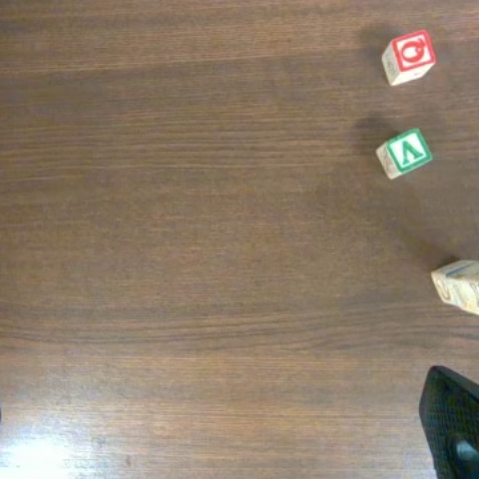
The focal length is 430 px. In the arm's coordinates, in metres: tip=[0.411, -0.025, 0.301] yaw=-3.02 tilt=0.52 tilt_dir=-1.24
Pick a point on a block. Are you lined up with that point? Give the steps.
Block: pixel (411, 53)
Going straight down, the gripper lands at: (251, 293)
Error right in the picture ≈ 0.136 m
Error up in the picture ≈ 0.204 m
Picture right, in the arm's axes = (cos(yaw), sin(yaw)) = (cos(-3.02), sin(-3.02)) = (-0.993, -0.121)
Picture up, in the arm's axes = (-sin(yaw), cos(yaw)) = (0.121, -0.993)
Move = error right × picture right + error up × picture up = 0.136 × (-0.993, -0.121) + 0.204 × (0.121, -0.993) = (-0.110, -0.219) m
Goal = tip + move = (0.411, -0.025) + (-0.110, -0.219) = (0.301, -0.244) m
Length of the move = √((-0.110)² + (-0.219)²) = 0.245 m
Lined up (within 0.02 m)? 0.245 ≥ 0.02, so no
